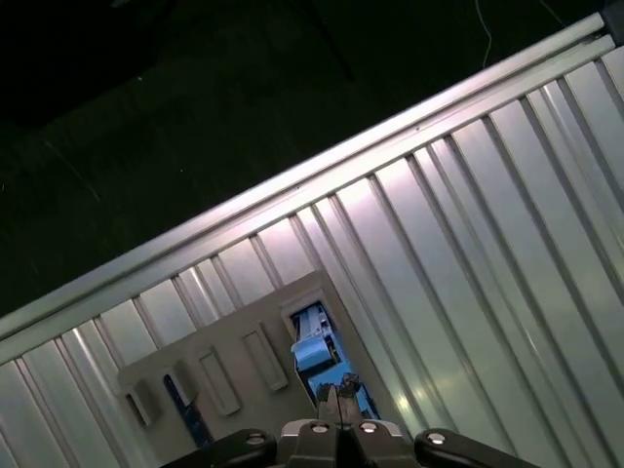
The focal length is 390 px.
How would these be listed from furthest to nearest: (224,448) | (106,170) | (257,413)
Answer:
(106,170), (257,413), (224,448)

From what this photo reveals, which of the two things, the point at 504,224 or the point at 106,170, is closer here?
the point at 504,224

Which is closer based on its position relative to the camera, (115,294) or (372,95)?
(115,294)

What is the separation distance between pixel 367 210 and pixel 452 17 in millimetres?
1100

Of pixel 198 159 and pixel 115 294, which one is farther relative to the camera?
pixel 198 159

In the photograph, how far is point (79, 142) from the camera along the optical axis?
111.4 centimetres

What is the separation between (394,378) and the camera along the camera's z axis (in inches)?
13.77

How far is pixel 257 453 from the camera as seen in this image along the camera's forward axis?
0.323 feet

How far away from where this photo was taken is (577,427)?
1.159ft

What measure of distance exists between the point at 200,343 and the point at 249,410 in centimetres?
7.3

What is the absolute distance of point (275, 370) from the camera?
0.331 meters

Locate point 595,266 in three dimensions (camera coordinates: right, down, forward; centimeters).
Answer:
(26.1, 2.6, 35.2)

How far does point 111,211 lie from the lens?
1.116 meters

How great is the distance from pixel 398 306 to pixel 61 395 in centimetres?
31.2

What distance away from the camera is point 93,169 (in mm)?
1116

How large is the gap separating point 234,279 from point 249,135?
0.859 metres

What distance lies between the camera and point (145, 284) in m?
0.344

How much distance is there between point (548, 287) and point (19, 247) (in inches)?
51.65

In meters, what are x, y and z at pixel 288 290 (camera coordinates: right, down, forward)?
(-0.021, 0.045, 0.340)

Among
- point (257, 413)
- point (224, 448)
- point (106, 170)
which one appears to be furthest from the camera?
point (106, 170)

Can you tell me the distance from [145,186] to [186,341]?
0.900 metres

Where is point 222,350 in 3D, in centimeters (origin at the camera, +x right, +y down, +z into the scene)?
(-7.8, 9.8, 33.7)

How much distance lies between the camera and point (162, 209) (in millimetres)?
1117
